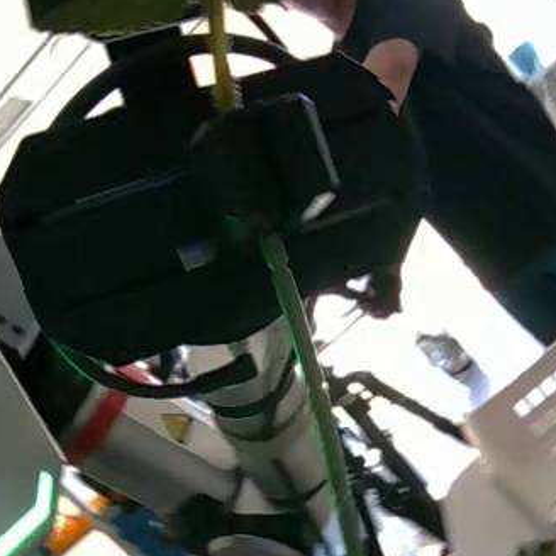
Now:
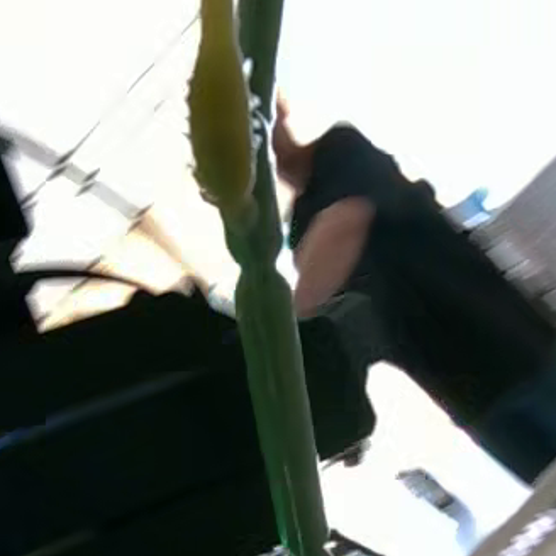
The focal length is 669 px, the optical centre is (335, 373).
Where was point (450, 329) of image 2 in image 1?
[491, 185]
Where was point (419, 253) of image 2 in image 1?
[467, 104]
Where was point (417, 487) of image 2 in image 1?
[436, 354]
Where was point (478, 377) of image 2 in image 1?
[515, 235]
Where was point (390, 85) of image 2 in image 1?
out of view
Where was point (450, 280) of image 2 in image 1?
[496, 134]
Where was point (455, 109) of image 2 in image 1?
out of view
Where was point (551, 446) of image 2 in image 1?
out of view
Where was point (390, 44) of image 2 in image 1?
out of view
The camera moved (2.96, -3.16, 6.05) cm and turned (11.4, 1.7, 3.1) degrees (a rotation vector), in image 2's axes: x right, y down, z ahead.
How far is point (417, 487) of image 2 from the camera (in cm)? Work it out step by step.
Match in image 1: (436, 354)
Lens distortion: small
With the camera's turn undone = (436, 354) rotated by (-11.4, -1.7, -3.1) degrees = (419, 483)
Disparity in y = 483 - 487 = -4 px, too small to triangulate
Depth ~ 439.2 cm
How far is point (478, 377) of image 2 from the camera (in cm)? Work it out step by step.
Match in image 1: (515, 235)
Lens distortion: small
With the camera's turn undone = (515, 235) rotated by (-11.4, -1.7, -3.1) degrees = (486, 362)
Disparity in y = 362 - 377 = -15 px
Pixels from centre = 362 - 373 = -11 px
Depth = (focal length * move down - pixels from centre * move ahead) / disparity = (669 * (-3.16) - (-11) * 6.05) / (-15) = (-2114.04 - (-66.55)) / (-15) = -2047.49 / (-15) = 136.5 cm
